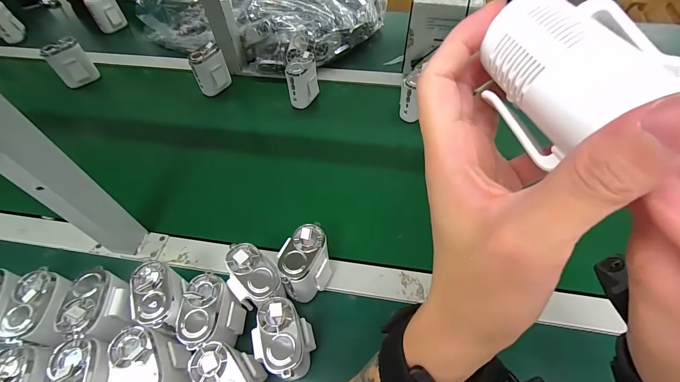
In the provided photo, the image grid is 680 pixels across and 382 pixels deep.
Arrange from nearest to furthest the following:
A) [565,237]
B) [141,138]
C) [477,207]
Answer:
[565,237] < [477,207] < [141,138]

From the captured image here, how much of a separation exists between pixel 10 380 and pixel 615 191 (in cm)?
45.4

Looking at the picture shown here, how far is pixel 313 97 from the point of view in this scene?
61.3cm

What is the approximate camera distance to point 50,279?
0.332 metres

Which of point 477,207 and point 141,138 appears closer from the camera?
point 477,207

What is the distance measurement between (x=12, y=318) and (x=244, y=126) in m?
0.560

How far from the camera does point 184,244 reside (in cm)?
44.3

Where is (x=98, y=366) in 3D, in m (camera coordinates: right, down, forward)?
(-0.224, 0.163, 0.288)

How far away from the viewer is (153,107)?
21.36 inches

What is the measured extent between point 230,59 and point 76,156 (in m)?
0.401

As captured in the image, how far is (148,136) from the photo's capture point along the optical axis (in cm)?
51.5

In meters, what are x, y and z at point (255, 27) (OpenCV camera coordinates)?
(-0.172, -0.332, 0.632)

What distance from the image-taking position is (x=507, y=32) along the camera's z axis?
131mm

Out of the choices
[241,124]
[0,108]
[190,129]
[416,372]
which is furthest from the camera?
[241,124]

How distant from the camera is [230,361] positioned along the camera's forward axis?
0.919ft

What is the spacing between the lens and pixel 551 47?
4.66 inches

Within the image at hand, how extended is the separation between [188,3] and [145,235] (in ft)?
1.941

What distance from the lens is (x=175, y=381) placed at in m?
0.305

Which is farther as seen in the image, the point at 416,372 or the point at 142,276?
the point at 142,276

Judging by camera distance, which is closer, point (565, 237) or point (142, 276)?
point (565, 237)

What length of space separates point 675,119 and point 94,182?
1.516 feet

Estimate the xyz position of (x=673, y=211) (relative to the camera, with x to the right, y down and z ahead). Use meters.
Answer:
(0.102, 0.006, 0.095)

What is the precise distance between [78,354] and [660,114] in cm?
42.8
